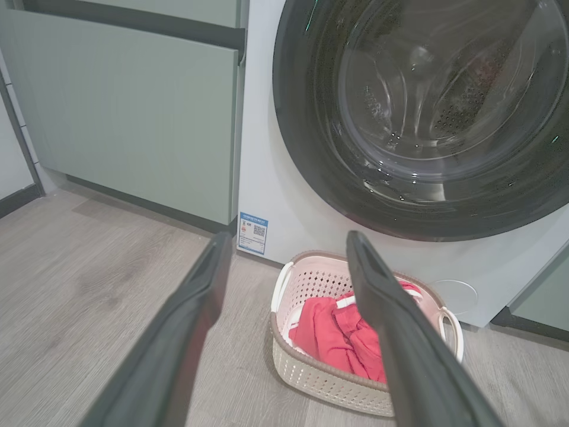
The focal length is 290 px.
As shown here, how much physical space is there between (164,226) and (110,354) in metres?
0.380

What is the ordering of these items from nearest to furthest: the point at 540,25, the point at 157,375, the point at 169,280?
the point at 157,375 → the point at 540,25 → the point at 169,280

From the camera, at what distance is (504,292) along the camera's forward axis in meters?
0.562

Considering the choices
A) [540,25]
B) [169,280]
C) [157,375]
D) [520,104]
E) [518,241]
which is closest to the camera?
[157,375]

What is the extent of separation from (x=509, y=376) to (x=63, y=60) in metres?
1.156

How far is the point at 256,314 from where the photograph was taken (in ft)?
2.073

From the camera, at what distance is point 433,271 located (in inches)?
23.05

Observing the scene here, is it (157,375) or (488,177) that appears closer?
(157,375)

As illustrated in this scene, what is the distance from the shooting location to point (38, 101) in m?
0.693

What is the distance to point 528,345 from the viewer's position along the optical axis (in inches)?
25.42

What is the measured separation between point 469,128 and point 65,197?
3.422 ft

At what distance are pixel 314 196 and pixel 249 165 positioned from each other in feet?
0.468

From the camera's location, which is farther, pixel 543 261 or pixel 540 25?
pixel 543 261

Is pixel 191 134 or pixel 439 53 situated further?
pixel 191 134

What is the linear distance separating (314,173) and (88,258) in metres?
0.584

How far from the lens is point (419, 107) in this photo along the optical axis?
1.533 ft

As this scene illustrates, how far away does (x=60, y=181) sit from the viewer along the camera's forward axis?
89.6 centimetres

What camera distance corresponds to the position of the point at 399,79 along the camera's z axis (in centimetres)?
45.6

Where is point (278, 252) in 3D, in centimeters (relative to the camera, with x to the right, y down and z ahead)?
(-1.3, 9.3, 69.9)

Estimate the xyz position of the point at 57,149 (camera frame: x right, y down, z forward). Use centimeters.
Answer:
(-58.7, -16.5, 76.6)

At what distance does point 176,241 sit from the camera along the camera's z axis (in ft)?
2.595

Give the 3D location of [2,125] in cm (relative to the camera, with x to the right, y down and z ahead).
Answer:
(-68.7, -21.5, 71.3)

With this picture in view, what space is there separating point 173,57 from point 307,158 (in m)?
0.303
